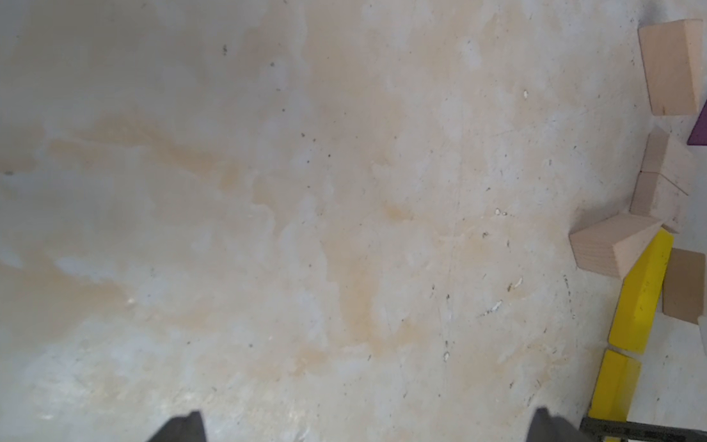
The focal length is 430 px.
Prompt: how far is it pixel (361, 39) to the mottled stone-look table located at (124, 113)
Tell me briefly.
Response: Around 9.6 cm.

